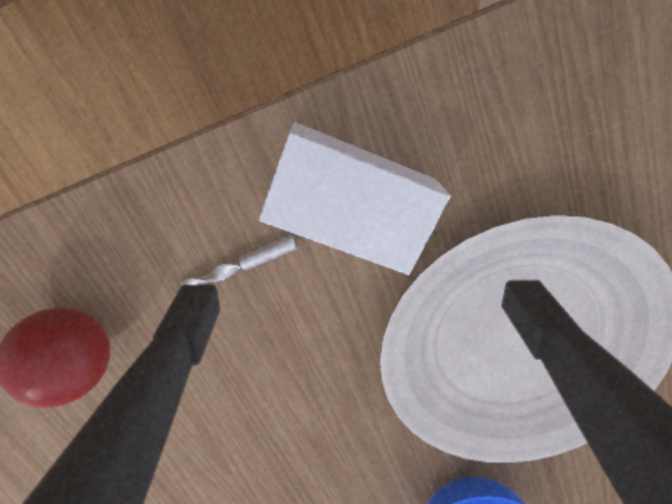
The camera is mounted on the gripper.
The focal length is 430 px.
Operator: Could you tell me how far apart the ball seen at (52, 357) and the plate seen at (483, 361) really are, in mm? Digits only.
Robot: 259
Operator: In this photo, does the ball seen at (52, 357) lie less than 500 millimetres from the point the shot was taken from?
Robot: yes
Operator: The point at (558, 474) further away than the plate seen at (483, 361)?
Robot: yes
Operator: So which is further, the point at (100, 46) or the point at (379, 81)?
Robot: point at (100, 46)
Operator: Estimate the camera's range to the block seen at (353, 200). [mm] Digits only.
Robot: 214
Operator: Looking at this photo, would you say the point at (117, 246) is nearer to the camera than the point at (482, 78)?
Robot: no
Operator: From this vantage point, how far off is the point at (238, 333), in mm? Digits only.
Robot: 286
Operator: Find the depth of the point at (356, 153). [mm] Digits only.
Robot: 217
